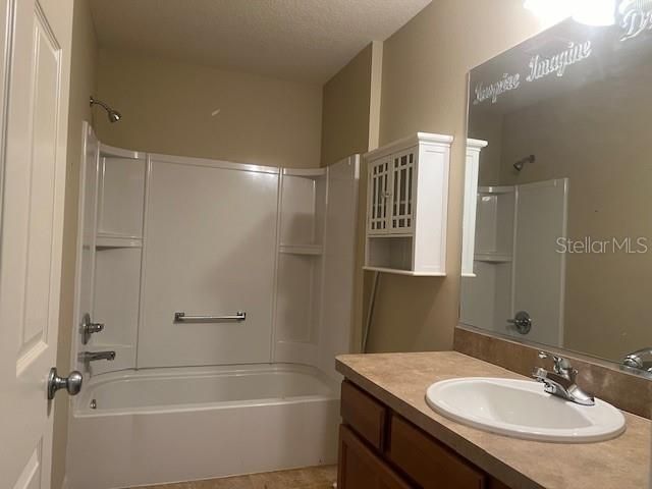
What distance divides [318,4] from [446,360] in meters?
1.84

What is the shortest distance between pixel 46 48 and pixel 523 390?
1.42m

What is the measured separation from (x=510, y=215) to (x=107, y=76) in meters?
2.70

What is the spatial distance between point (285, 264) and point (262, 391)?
95 cm

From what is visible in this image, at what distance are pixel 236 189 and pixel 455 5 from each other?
1.89m

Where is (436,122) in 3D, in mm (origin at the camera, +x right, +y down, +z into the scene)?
(517, -569, 2092)

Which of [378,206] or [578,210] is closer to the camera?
[578,210]

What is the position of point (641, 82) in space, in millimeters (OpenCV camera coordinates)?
(848, -437, 1203)

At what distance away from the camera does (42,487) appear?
936mm

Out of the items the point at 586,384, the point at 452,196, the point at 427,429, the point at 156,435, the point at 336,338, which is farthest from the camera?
the point at 336,338

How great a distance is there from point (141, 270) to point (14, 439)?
8.11 ft

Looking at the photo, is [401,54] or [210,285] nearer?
[401,54]

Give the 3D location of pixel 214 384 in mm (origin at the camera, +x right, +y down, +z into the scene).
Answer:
(-788, 989, 3160)

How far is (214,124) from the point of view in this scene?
3.24 meters

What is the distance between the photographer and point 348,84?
301 centimetres

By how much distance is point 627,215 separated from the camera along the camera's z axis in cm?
122

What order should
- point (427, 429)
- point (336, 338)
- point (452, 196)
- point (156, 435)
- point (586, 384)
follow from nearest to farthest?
1. point (427, 429)
2. point (586, 384)
3. point (452, 196)
4. point (156, 435)
5. point (336, 338)

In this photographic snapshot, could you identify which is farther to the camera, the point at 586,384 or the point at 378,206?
the point at 378,206

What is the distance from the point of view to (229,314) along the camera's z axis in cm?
325

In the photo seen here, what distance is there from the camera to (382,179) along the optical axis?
2209 mm

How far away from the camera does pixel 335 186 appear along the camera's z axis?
3037 mm

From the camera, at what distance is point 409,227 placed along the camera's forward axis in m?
1.97

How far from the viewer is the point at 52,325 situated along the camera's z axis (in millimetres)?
986
